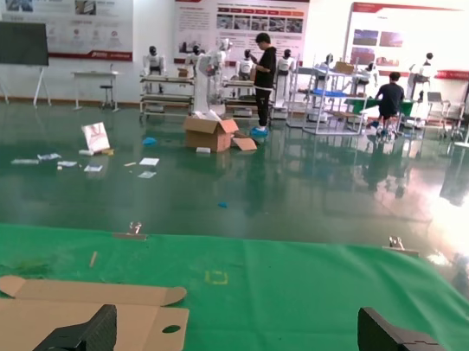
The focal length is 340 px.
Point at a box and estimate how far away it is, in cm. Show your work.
Location: (202, 133)
Endpoints: (185, 133), (232, 136)
Apparent size = √((232 − 185)² + (136 − 133)²) = 47 px
Actual size ≈ 58.5 cm
Distance from the camera = focal length × actual size ÷ apparent size = 340 × 58.5 ÷ 47 = 423.2 cm
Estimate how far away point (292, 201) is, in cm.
306.0
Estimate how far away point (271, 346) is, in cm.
46.2
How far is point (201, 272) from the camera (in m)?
0.620
